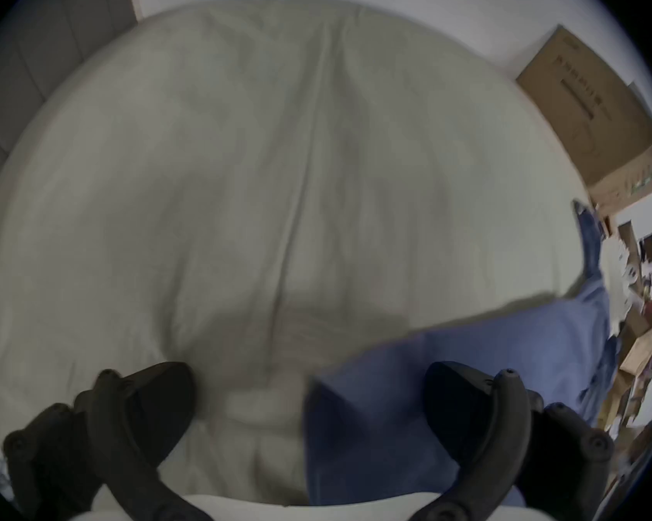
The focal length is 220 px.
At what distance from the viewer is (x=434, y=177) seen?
0.351 feet

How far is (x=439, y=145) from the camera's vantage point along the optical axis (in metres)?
0.113

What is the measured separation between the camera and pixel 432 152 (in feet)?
0.363

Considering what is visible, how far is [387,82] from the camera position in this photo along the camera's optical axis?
0.384 ft

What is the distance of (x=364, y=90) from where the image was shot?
110 millimetres

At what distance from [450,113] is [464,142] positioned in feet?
0.092

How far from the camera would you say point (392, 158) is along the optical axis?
0.342ft

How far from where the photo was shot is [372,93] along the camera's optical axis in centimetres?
11.1

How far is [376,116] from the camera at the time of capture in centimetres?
10.8

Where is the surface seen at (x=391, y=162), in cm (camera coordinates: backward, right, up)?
(-10.4, 3.4, 5.1)

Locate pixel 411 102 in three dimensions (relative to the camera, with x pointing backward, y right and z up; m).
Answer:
(-0.117, 0.059, 0.106)

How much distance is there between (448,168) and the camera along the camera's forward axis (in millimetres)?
111

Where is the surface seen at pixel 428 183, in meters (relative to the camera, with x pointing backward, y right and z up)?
(-0.105, 0.055, 0.041)
